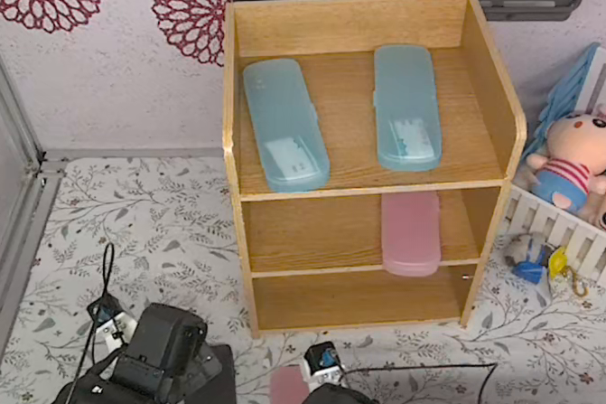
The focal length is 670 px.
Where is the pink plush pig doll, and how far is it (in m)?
(581, 147), 1.050 m
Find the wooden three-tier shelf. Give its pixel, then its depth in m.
(314, 263), 0.877 m
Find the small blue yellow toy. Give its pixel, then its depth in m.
(551, 261), 1.040 m
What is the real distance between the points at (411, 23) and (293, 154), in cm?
26.2
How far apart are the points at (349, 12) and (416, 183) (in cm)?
25.8
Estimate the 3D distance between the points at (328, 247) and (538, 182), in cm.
37.5
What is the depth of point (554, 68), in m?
1.16
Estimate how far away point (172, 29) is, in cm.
109.2
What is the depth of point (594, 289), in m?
1.06
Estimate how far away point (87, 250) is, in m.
1.11
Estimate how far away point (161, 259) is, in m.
1.10
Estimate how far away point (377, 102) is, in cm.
82.9
